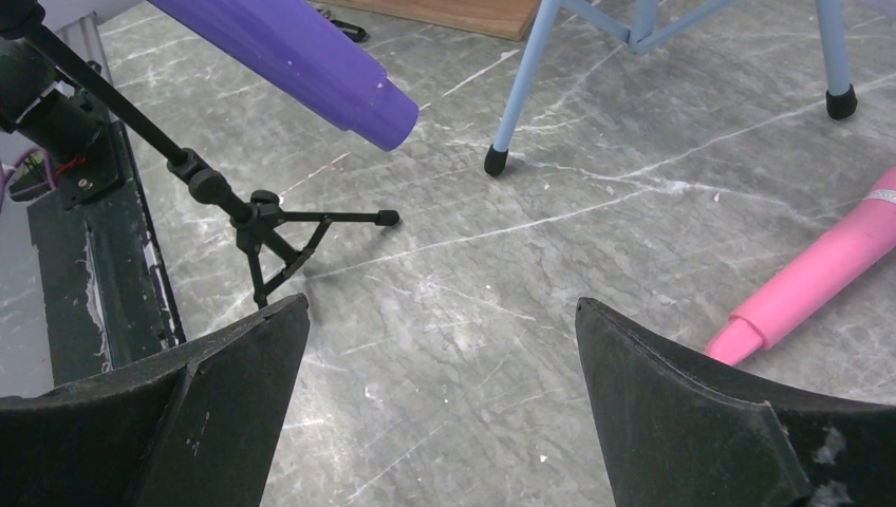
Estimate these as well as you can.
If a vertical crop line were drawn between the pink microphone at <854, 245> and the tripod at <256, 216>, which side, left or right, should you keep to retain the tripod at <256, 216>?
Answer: left
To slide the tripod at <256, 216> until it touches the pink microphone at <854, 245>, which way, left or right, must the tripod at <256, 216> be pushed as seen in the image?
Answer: right
